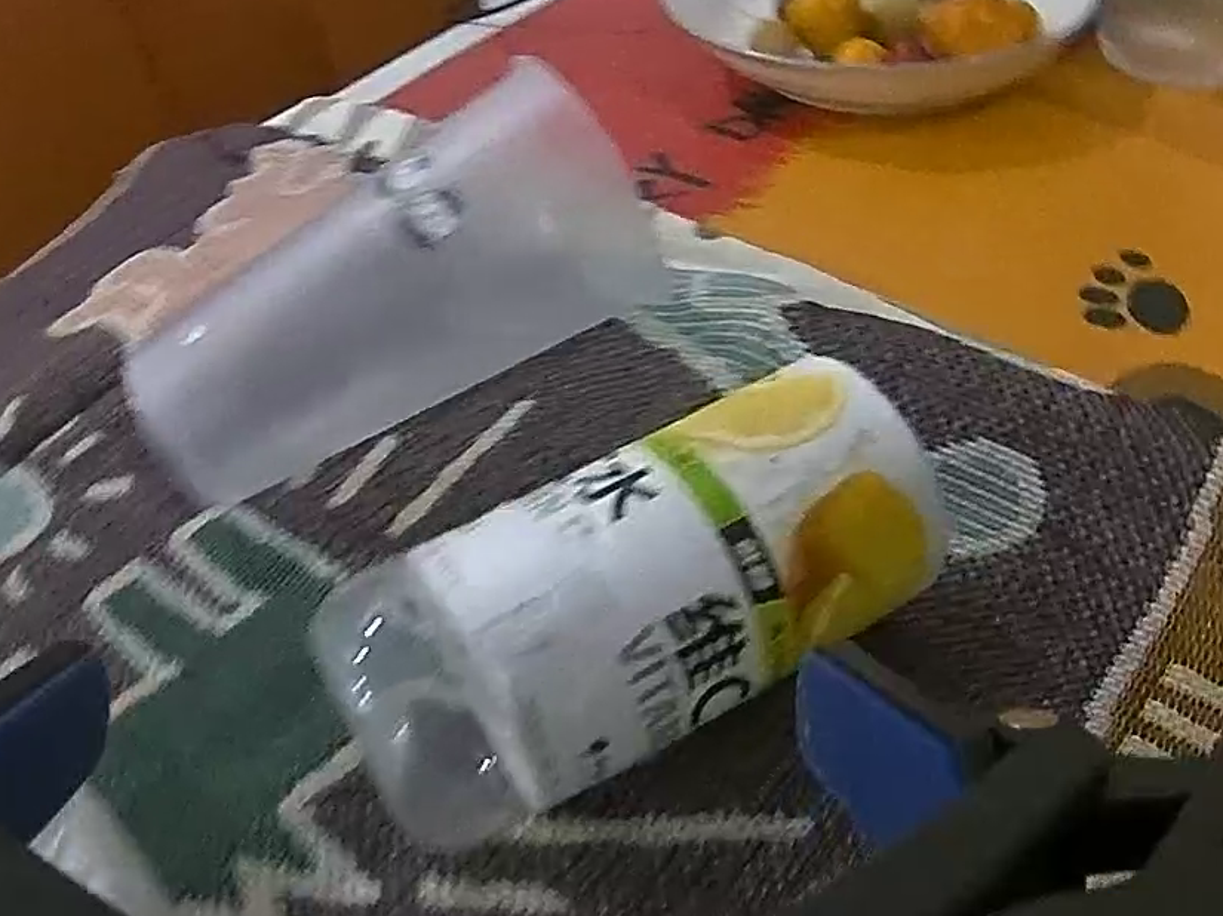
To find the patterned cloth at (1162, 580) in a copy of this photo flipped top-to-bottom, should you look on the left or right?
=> right
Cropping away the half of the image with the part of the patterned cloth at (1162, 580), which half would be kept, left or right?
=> left
